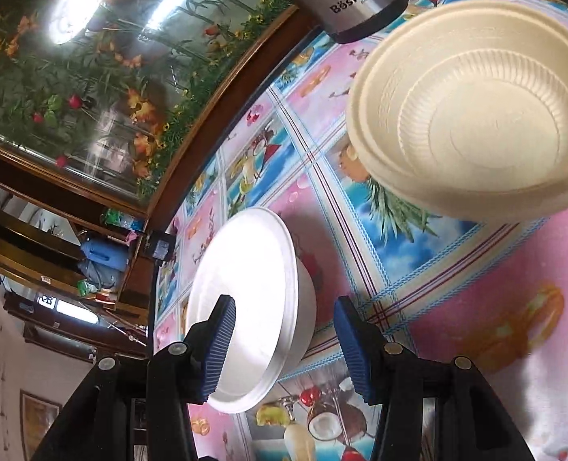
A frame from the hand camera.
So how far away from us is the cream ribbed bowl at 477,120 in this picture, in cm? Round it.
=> 10 cm
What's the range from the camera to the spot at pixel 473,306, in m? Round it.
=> 0.08 m
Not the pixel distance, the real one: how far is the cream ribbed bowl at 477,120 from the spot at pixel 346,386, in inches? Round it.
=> 7 in
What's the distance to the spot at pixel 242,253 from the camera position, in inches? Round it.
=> 7 in
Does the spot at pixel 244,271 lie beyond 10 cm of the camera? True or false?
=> true
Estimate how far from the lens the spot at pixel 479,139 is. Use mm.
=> 97 mm
